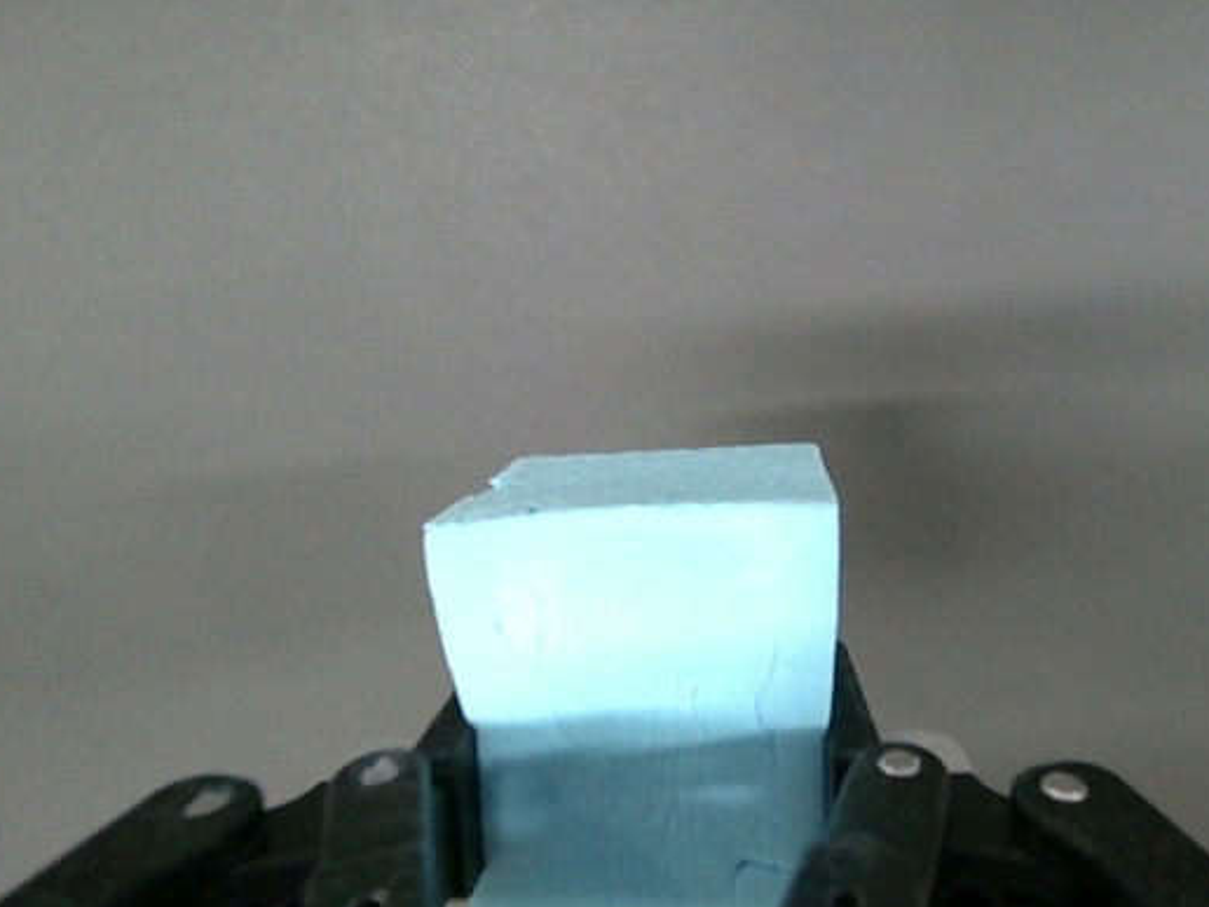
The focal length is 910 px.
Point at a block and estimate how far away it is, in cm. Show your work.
Position in the image: (636, 605)
Edge pixels: (458, 690), (830, 690)
Apparent size = 830 - 458 = 372 px
Real size ≈ 5.4 cm
Distance from the camera = focal length × real size / apparent size = 910 × 5.4 / 372 = 13.2 cm
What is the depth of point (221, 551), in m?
0.358
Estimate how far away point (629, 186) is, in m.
0.329
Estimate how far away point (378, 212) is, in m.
0.331
